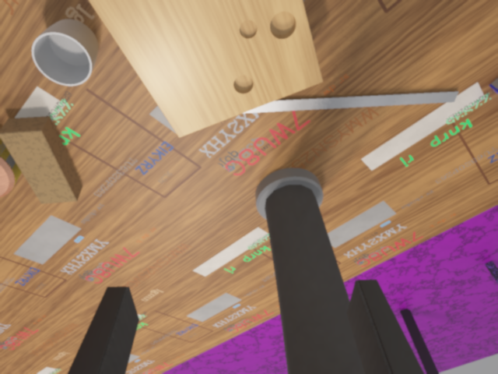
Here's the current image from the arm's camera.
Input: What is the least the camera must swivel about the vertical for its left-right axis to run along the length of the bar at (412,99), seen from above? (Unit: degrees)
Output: 0 deg
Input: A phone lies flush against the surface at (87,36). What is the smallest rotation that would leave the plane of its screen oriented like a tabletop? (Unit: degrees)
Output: 85 deg
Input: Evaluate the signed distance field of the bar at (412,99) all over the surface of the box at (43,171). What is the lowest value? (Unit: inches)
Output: 6 in
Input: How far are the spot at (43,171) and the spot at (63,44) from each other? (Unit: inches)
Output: 6 in
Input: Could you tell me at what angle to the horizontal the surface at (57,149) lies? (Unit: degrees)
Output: 90 deg
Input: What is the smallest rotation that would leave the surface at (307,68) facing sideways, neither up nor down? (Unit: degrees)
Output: 90 deg
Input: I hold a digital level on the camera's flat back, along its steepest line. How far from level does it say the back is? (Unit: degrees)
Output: 44 deg
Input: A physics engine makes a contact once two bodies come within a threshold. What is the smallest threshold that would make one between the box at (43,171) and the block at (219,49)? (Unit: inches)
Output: 5 in
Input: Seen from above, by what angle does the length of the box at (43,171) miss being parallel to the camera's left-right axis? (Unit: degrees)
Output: 90 deg
